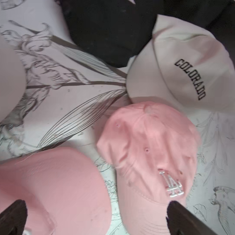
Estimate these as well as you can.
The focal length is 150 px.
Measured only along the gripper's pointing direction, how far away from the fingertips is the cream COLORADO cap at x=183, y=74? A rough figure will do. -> Something like 8 inches.
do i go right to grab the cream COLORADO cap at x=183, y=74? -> yes
